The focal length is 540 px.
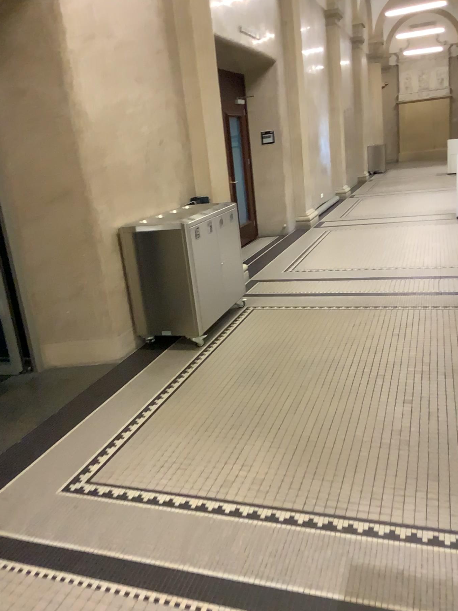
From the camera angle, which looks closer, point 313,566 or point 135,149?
point 313,566

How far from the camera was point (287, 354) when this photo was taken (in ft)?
12.9

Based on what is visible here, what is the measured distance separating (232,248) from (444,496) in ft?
9.74

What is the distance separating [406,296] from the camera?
4704mm

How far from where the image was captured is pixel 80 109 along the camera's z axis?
3.71m

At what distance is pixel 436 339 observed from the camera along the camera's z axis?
3.87 metres

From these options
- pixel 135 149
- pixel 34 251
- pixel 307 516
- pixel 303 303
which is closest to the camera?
pixel 307 516

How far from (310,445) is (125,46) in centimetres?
339

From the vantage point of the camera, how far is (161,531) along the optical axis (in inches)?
87.9

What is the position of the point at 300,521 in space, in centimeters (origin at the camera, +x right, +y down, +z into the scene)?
(29, 88, 221)

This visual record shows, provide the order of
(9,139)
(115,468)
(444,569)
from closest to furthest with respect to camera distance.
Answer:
(444,569) → (115,468) → (9,139)

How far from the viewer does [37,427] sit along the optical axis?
323 centimetres

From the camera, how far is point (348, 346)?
12.9 feet

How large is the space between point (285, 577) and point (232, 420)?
1.19m

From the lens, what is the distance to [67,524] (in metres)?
2.34

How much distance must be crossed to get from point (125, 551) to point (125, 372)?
1.89 metres

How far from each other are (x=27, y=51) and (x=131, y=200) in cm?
130

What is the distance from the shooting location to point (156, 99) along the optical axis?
4.77 metres

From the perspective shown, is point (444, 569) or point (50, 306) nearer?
point (444, 569)

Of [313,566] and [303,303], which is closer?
[313,566]

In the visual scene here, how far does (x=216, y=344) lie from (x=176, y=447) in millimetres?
1491

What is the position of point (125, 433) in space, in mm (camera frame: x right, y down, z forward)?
(-586, 725, 3074)

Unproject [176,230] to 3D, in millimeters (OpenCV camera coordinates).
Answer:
(-391, -558, 3991)
